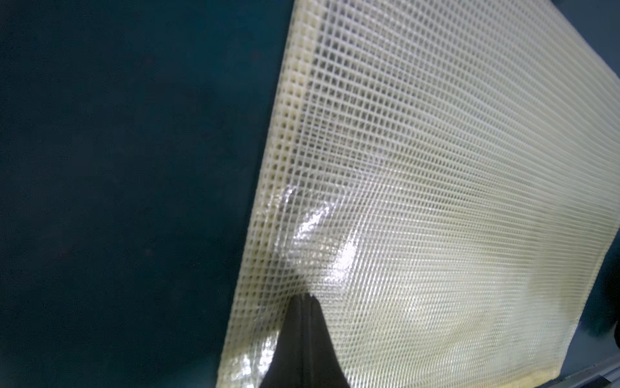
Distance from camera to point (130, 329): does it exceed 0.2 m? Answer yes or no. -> No.
